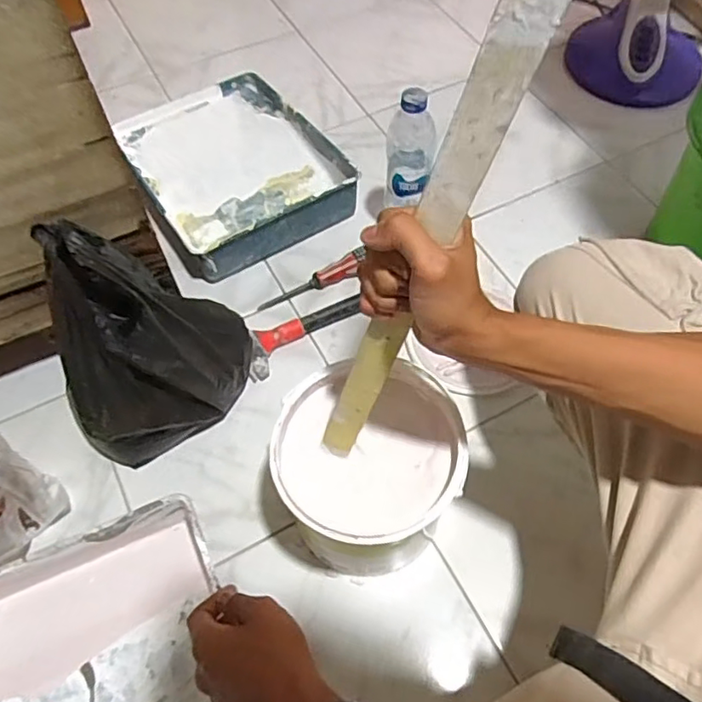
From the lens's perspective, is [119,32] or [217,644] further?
[119,32]

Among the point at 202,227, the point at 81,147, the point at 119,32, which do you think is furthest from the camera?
the point at 119,32

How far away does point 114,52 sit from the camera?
1.217 meters

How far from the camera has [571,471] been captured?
2.383 ft

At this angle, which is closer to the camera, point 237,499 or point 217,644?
point 217,644

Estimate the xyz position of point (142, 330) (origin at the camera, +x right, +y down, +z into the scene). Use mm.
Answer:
(-208, -20, 594)

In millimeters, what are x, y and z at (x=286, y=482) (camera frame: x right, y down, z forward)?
(-60, 123, 550)

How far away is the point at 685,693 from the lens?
34.2 centimetres

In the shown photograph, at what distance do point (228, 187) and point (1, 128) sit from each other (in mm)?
459

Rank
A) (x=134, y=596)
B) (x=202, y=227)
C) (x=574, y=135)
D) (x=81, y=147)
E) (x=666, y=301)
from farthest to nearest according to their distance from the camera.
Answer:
(x=574, y=135)
(x=202, y=227)
(x=134, y=596)
(x=81, y=147)
(x=666, y=301)

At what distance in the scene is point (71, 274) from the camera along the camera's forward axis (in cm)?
55.5

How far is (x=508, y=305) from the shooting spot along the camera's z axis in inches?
33.37

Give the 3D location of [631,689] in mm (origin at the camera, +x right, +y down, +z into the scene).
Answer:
(172, 208, 357)

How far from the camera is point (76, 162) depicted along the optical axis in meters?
0.589

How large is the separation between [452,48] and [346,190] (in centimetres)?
48.9

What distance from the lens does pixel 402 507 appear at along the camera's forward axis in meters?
0.545

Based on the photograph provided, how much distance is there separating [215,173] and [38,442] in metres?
0.504

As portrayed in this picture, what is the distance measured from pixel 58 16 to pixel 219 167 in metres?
0.500

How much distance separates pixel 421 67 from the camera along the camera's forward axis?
114.6cm

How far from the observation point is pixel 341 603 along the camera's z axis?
658 millimetres

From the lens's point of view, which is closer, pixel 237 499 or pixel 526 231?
pixel 237 499

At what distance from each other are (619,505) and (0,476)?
56.6 cm

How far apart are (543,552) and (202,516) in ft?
1.313
